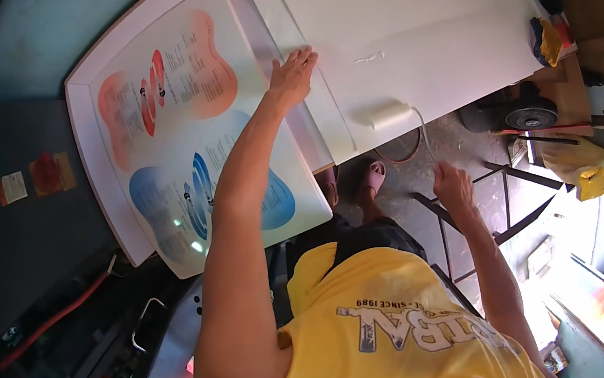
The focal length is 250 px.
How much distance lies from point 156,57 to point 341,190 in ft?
3.91

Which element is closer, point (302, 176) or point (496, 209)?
point (302, 176)

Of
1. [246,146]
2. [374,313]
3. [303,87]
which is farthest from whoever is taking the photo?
[303,87]

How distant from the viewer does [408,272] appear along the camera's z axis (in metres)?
0.37

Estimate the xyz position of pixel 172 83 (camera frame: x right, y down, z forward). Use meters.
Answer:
(-0.331, -0.256, 0.525)

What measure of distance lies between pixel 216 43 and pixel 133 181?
1.431 feet

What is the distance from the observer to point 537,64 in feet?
1.56

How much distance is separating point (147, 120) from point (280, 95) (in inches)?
15.22

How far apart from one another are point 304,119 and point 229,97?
185mm

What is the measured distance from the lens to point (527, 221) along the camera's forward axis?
0.67 metres

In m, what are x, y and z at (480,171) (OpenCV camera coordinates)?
(1.230, -0.107, 1.405)

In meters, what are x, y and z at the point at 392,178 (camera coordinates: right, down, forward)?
(0.518, -0.057, 1.369)

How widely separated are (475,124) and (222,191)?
5.064 ft

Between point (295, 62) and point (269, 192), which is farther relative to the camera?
point (269, 192)

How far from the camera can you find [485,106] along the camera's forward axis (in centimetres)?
117.6

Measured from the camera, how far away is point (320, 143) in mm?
591

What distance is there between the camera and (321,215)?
0.62 meters

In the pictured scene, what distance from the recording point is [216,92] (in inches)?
20.86

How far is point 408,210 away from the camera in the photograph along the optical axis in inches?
56.30

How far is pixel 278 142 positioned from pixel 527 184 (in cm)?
198.4

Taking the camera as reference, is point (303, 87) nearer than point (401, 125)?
Yes

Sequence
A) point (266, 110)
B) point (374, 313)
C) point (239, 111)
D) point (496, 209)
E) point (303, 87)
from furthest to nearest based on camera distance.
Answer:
point (496, 209)
point (239, 111)
point (303, 87)
point (266, 110)
point (374, 313)

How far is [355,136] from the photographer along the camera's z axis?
1.909ft
